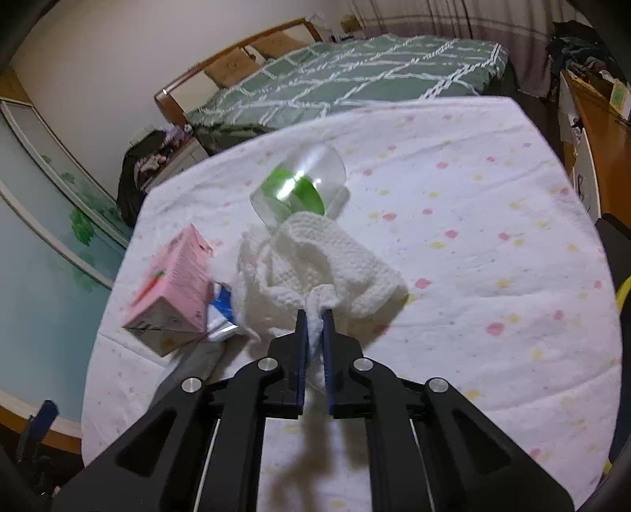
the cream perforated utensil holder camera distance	No cream perforated utensil holder in view
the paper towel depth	13.3 centimeters
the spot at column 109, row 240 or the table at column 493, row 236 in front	The table at column 493, row 236
